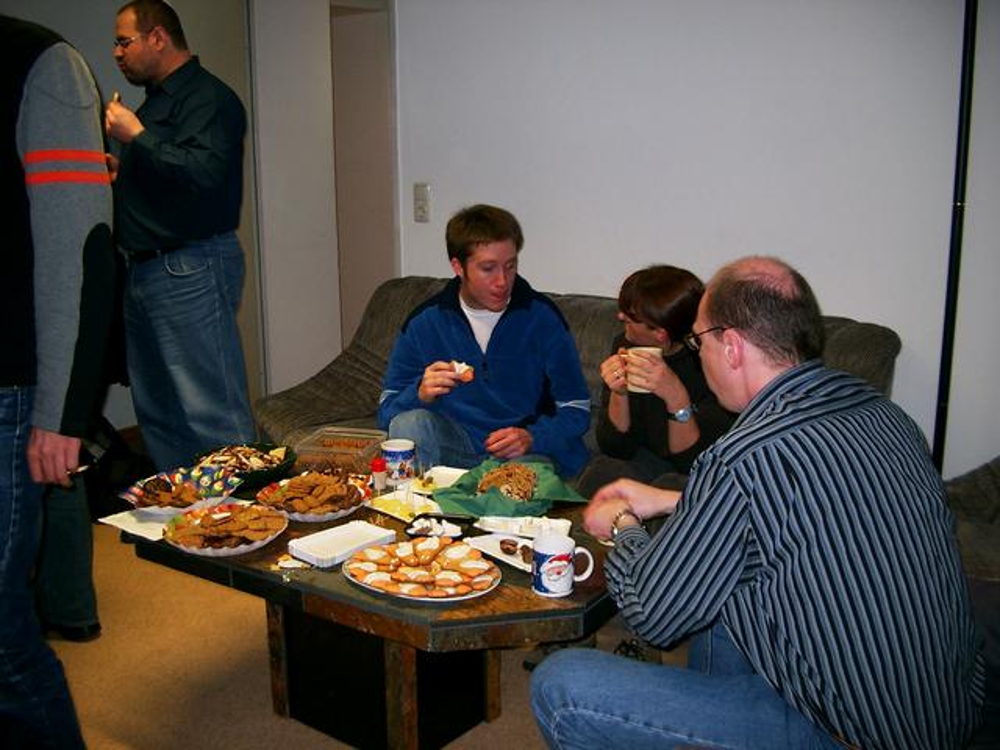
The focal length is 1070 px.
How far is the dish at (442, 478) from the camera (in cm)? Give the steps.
Edge pixels: (410, 490), (465, 469)
True size ≈ 14.1 cm
Apparent size = √((465 - 410)² + (490 - 469)²) = 59 px
Distance = focal length · true size / apparent size = 1070 · 14.1 / 59 = 255.7 cm
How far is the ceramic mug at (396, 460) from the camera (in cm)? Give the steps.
Edge pixels: (396, 438), (396, 487)
True size ≈ 11.8 cm
Apparent size = 487 - 438 = 49 px
Distance = focal length · true size / apparent size = 1070 · 11.8 / 49 = 257.7 cm
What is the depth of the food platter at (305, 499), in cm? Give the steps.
Edge pixels: (256, 496), (367, 496)
True size ≈ 24.9 cm
Apparent size = 367 - 256 = 111 px
Distance = focal length · true size / apparent size = 1070 · 24.9 / 111 = 240.0 cm
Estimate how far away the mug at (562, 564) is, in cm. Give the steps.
Edge pixels: (558, 532), (558, 598)
True size ≈ 11.7 cm
Apparent size = 598 - 532 = 66 px
Distance = focal length · true size / apparent size = 1070 · 11.7 / 66 = 189.7 cm
